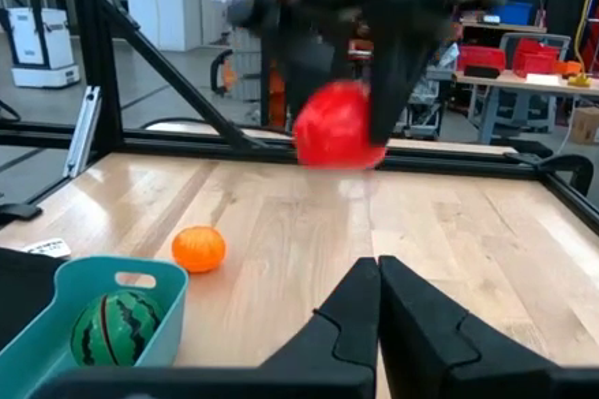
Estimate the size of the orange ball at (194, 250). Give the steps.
Real span ≈ 5.1 cm
Edges: (172, 250), (225, 250)
Span in the image = 225 - 172 = 53 px
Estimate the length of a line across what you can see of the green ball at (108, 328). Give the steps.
Real span ≈ 5.3 cm
Edges: (74, 328), (156, 328)
Span in the image = 156 - 74 = 82 px
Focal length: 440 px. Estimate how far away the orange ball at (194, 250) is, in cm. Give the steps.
Depth = focal length * real span / span in the image = 440 * 5.1 / 53 = 42.3 cm
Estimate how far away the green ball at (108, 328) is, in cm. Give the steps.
Depth = focal length * real span / span in the image = 440 * 5.3 / 82 = 28.4 cm
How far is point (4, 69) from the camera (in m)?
3.665
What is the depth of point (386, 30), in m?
0.233
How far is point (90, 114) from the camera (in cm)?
65.8
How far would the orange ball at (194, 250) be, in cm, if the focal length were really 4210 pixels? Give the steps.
Depth = focal length * real span / span in the image = 4210 * 5.1 / 53 = 405.1 cm
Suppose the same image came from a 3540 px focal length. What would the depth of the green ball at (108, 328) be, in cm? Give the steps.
Depth = focal length * real span / span in the image = 3540 * 5.3 / 82 = 228.8 cm
